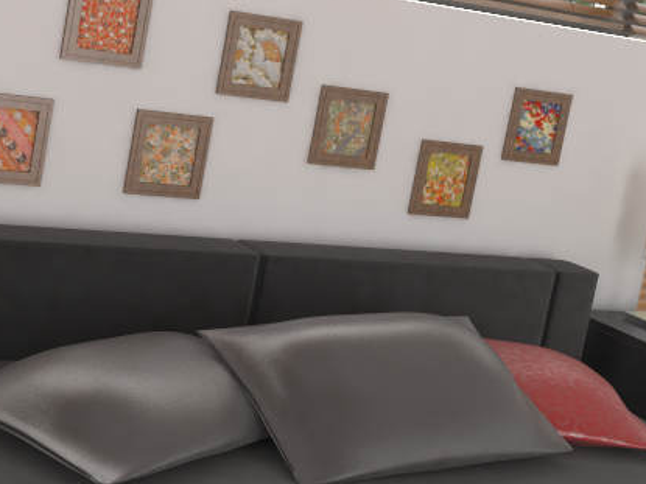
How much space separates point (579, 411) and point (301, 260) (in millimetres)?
713

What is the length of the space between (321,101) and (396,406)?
3.16 feet

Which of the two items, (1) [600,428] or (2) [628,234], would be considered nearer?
(1) [600,428]

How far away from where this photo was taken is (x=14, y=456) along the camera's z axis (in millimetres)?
2416

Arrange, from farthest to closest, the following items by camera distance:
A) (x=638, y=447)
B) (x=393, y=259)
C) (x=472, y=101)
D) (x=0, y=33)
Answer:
1. (x=472, y=101)
2. (x=393, y=259)
3. (x=638, y=447)
4. (x=0, y=33)

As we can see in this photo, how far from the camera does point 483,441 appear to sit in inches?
111

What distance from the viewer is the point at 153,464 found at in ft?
7.86

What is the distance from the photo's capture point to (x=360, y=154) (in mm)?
3527

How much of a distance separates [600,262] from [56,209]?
171cm

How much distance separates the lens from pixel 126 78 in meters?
3.12

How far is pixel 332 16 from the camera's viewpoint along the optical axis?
337cm

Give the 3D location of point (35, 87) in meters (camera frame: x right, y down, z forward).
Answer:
(-0.64, -0.34, 3.01)

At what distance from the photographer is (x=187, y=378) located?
8.63 feet

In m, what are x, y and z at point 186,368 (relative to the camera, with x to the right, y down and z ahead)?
(-0.26, 0.24, 2.67)

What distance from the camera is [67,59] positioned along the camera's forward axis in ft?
9.95

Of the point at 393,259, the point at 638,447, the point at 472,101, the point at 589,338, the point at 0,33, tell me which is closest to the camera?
the point at 0,33

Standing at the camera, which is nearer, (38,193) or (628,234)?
(38,193)

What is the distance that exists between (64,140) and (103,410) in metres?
0.86

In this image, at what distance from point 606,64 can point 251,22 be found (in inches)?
45.6

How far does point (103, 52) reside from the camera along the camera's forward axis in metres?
3.06

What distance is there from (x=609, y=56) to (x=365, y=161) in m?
0.84

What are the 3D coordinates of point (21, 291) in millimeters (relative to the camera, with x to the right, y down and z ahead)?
(-643, 107, 2916)

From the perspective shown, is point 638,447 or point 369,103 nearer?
point 638,447
